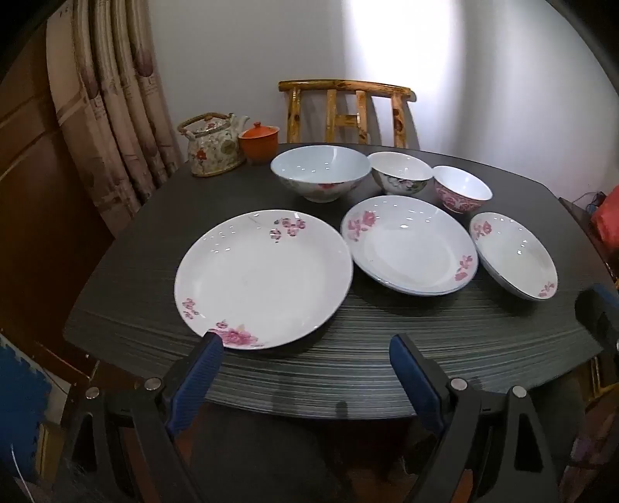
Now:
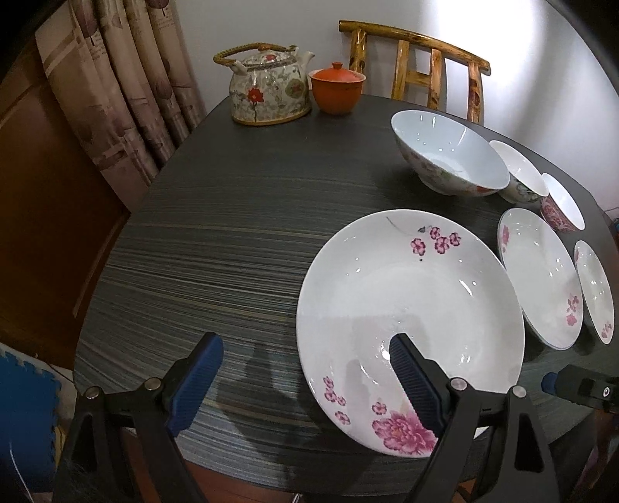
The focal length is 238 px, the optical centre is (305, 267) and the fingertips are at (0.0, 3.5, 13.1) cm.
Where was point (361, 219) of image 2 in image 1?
[229, 220]
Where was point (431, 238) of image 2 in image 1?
[284, 227]
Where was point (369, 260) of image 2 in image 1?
[236, 244]
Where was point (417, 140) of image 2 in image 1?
[297, 168]
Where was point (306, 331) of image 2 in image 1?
[181, 290]
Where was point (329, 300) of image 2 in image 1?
[202, 269]
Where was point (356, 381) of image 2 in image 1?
[210, 309]
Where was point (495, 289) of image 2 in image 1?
[331, 252]
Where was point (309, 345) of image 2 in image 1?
[183, 297]
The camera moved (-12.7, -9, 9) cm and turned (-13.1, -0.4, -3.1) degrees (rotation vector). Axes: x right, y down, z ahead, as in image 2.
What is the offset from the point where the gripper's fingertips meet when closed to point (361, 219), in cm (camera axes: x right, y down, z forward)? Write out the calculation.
Same point in image 1: (229, 220)
Lens distortion: small
Without the rotation = (229, 220) rotated by (13.1, 0.4, 3.1) degrees = (229, 155)
Shift in x = 229 − 361 = -132 px
Pixels from centre = 229 − 305 = -76 px
Depth = (focal length × move right − pixels from centre × move ahead) / shift = (238 × (-12.7) − (-76) × 9) / (-132) = (-3022.6 − (-684)) / (-132) = -2338.6 / (-132) = 17.7 cm
Right of the camera ≈ 4.3 cm
Down from the camera ≈ -3.7 cm
From the fingertips = (right, down, depth) − fingertips = (4.3, -3.7, 17.7) − (0.0, 3.5, 13.1) = (4.3, -7.2, 4.6) cm
Between the fingers? no
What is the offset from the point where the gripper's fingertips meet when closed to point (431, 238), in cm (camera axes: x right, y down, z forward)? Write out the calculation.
Same point in image 1: (284, 227)
Lens distortion: too large to triangulate
Depth by eye ≈ 18.2 cm
Right of the camera ≈ 10.7 cm
Down from the camera ≈ -2.5 cm
From the fingertips = (right, down, depth) − fingertips = (10.7, -2.5, 18.2) − (0.0, 3.5, 13.1) = (10.7, -6.0, 5.1) cm
Between the fingers? no
